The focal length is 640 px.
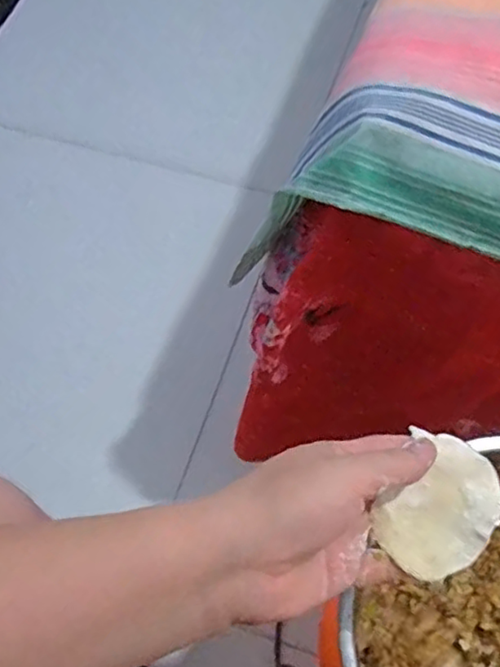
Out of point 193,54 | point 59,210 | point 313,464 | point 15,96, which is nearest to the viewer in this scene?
point 313,464

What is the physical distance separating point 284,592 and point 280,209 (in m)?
0.283

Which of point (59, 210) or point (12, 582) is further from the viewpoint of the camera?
point (59, 210)

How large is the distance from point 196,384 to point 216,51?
2.680 feet

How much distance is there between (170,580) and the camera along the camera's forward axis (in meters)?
0.245

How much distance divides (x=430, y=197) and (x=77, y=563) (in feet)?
0.966

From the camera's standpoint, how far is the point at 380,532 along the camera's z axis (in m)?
0.311

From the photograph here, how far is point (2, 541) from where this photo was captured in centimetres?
25.1

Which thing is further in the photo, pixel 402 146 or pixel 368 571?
pixel 402 146

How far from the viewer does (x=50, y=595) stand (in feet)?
0.777

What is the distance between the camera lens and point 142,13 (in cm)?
132.5

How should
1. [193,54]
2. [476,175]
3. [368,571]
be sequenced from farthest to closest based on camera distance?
[193,54]
[476,175]
[368,571]

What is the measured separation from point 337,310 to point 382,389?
0.094 metres

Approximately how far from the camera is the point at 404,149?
1.305 feet

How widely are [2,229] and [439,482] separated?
31.00 inches

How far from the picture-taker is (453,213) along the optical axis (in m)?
0.399

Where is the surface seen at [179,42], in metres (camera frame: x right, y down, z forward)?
(-0.145, -0.595, 1.351)

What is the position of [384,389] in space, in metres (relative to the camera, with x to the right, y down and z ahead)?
(0.120, 0.050, 0.566)

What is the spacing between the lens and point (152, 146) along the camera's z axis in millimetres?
1410

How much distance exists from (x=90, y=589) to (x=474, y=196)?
0.309m

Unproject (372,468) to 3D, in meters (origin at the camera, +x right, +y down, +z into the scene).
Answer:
(0.054, 0.060, 0.278)

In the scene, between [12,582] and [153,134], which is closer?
[12,582]

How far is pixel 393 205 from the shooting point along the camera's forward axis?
16.01 inches
